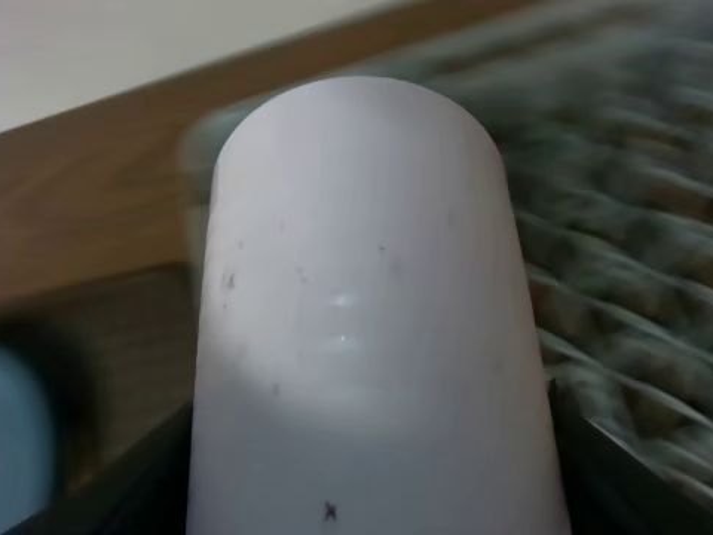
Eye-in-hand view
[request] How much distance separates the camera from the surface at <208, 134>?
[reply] 32.7cm
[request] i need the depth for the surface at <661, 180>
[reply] 34.1cm
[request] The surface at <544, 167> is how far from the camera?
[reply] 35.9cm
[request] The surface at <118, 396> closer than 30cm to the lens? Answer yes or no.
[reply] no
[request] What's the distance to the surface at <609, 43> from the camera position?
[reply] 33.7cm
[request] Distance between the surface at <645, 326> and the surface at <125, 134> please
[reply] 47.7cm
